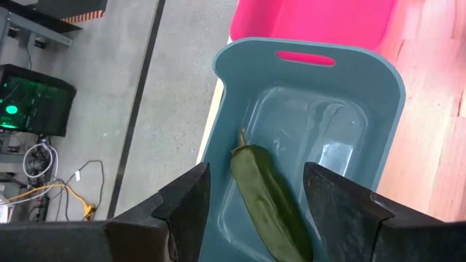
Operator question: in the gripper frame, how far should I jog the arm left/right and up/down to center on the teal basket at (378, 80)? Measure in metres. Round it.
0.08 m right / 0.04 m up.
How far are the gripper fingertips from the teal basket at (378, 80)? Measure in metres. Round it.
Roughly 0.11 m.
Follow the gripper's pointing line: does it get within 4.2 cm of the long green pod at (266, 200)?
No.
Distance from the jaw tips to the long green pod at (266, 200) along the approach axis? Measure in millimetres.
Roughly 80 mm.
